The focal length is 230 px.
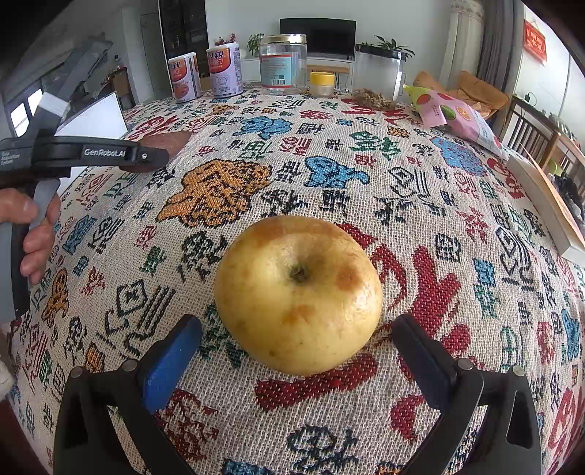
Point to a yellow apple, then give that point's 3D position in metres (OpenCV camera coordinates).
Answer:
(298, 293), at (0.001, 0.016, 0.082)

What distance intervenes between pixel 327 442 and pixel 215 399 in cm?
5.7

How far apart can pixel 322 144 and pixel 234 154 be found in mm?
92

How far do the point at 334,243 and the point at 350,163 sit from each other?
0.136 m

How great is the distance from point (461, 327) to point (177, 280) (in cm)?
17.8

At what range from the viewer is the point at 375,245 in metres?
0.140

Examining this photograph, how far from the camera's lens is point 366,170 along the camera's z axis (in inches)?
7.51

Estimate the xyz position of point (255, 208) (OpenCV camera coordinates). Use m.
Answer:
(-0.029, -0.032, 0.160)

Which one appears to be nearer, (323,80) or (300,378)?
(300,378)

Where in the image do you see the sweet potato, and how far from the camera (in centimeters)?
[168,141], 18.4 centimeters

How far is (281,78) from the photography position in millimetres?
319

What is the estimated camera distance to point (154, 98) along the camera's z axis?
268.6 cm

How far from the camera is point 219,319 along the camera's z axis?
0.112 metres

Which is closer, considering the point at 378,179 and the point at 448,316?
the point at 448,316

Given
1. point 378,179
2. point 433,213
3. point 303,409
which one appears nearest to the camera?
point 303,409

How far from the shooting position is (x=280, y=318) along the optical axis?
0.077 meters

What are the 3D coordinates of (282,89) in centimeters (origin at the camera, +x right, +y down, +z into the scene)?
(-2.4, -29.9, 33.7)

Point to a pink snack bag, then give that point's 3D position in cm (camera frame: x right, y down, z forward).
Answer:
[453,113], at (24.8, -21.8, 23.9)

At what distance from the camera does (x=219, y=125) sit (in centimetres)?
26.5

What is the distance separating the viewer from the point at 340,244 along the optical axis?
0.307 ft
